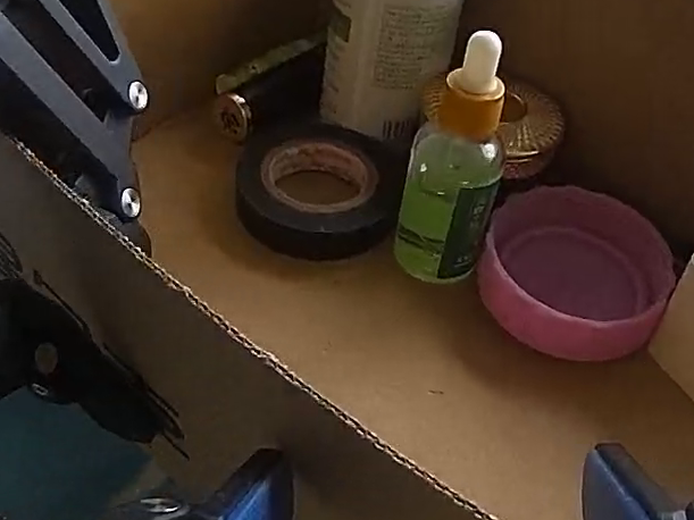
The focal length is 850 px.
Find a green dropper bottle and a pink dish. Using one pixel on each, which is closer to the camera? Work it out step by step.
Green dropper bottle: pixel (454, 169), depth ≈ 29.3 cm
Pink dish: pixel (574, 271), depth ≈ 33.7 cm
Compare the depths: 29.3 < 33.7
Closer: green dropper bottle
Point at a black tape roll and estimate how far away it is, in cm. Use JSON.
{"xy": [290, 225], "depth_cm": 31.3}
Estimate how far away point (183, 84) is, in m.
0.36
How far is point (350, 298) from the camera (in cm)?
31.5
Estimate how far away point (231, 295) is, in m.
0.31
